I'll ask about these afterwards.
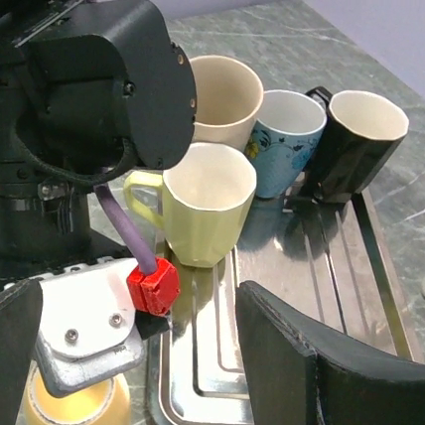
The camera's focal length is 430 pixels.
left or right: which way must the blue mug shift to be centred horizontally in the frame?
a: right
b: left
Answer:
b: left
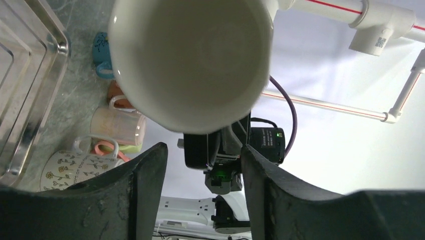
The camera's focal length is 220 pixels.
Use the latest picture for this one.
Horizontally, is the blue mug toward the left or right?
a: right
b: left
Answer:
b: left
